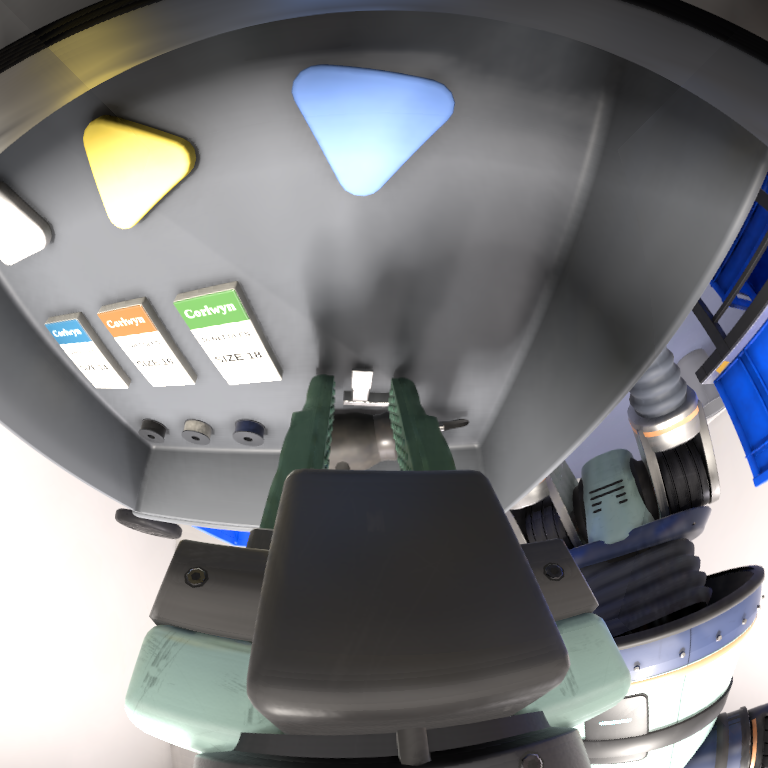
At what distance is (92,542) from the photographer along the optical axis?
51.90 inches

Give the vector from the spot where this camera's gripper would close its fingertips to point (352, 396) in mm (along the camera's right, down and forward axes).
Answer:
(-5, 3, 7)

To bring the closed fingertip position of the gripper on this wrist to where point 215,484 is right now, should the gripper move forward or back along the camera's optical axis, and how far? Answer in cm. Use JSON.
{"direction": "forward", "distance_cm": 5.7}

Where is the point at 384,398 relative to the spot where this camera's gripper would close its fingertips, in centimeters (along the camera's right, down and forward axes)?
(1.1, 0.4, 1.4)

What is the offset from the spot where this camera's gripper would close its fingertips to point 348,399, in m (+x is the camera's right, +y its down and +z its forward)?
(-0.008, 0.004, 0.010)

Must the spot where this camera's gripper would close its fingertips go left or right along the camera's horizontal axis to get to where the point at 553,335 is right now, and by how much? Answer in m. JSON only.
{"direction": "right", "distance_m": 0.080}

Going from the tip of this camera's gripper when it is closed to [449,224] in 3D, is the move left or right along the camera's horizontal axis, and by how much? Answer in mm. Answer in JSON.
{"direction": "right", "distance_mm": 32}

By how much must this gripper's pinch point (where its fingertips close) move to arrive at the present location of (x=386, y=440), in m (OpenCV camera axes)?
(0.012, 0.027, 0.016)

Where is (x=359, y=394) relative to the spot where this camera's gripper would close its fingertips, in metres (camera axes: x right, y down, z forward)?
(-0.002, 0.001, 0.006)

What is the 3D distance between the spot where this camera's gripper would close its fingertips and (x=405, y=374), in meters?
0.023

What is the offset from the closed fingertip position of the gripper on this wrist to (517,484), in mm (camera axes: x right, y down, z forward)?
(82, 49, 1)

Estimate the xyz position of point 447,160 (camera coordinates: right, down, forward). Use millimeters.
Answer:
(19, -66, 86)

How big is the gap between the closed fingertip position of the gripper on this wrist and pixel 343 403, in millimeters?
16

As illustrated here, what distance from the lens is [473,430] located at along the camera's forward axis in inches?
8.85

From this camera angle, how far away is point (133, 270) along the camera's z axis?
0.109m

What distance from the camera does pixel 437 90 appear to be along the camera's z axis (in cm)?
6.4

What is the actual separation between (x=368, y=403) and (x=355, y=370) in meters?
0.026

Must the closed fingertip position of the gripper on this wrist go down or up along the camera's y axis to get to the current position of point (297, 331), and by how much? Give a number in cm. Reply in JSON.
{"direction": "up", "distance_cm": 2.6}

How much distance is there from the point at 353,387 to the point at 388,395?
0.074 ft
